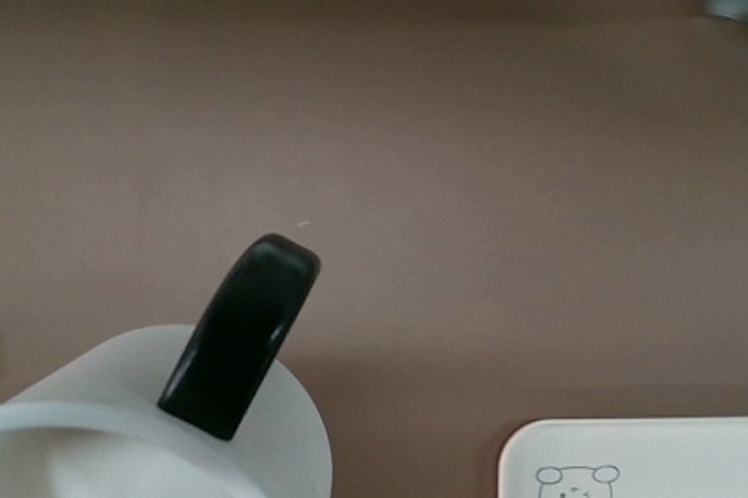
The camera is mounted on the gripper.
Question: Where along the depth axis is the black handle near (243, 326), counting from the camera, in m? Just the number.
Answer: 0.143

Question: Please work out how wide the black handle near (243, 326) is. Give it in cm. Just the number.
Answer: 1.7

